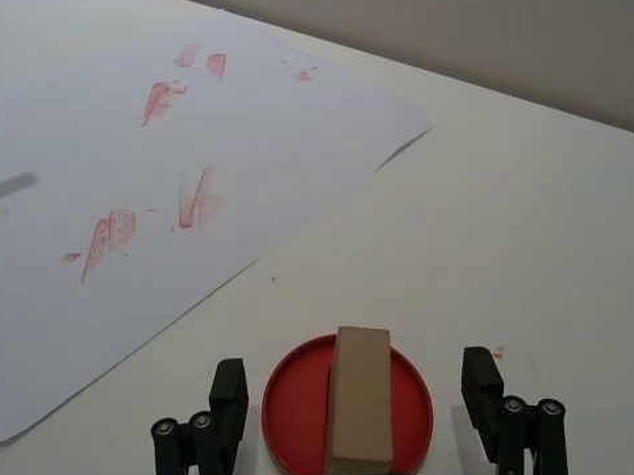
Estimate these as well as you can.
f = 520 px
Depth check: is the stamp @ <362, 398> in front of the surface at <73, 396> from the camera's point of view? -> yes
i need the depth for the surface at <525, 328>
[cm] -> 23.8 centimetres
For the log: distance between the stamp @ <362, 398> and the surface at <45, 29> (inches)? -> 14.2 inches
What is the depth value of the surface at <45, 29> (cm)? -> 38.0 centimetres
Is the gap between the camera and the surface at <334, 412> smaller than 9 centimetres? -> no
